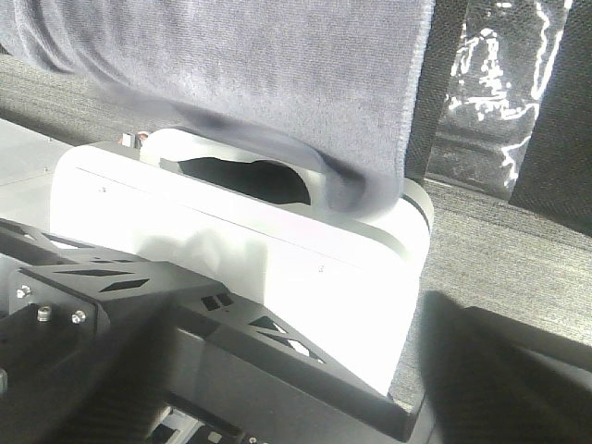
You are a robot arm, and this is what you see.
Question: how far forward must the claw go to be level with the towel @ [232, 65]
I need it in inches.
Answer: 7 in

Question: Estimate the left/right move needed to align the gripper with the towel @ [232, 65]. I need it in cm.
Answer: 3 cm to the left

